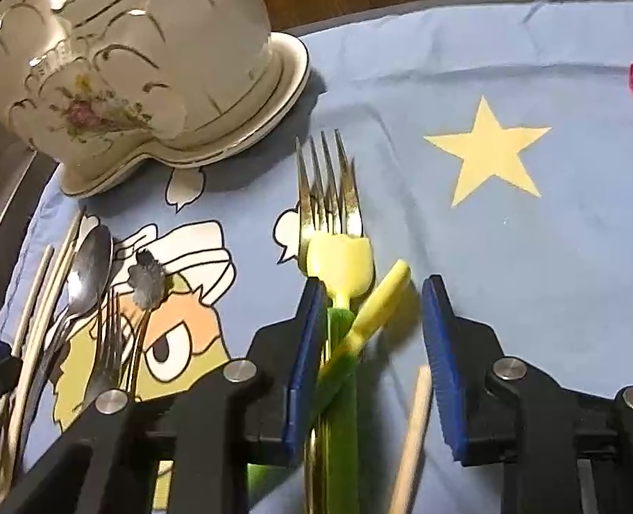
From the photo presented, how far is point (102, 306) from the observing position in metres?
0.21

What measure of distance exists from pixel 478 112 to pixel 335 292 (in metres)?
0.10

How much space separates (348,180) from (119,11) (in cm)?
11.8

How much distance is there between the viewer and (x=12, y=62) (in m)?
0.15

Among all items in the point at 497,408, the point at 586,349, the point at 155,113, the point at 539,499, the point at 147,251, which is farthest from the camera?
the point at 147,251

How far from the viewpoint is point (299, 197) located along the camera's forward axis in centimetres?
18.7

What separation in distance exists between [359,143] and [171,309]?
114mm

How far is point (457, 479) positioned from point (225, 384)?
7.8 centimetres

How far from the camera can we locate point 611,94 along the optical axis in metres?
0.14

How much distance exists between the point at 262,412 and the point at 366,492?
68mm

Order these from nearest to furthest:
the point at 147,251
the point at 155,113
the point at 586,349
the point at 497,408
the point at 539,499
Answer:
the point at 539,499, the point at 497,408, the point at 586,349, the point at 155,113, the point at 147,251

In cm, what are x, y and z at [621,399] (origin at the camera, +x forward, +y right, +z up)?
(6.2, 5.5, -3.0)

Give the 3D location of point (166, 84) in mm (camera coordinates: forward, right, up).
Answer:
(157, -64, 68)

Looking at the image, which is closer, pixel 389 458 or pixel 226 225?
pixel 389 458

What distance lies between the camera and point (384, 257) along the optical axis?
156 millimetres

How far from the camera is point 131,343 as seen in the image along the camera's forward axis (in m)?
0.19

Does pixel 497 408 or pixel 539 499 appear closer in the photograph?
pixel 539 499

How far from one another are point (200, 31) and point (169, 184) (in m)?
0.10

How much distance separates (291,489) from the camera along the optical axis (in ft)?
0.42

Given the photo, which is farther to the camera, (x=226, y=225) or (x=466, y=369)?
(x=226, y=225)

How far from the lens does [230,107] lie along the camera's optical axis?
183mm

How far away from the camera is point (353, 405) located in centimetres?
12.7

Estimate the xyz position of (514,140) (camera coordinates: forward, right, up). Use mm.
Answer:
(153, 79, 45)
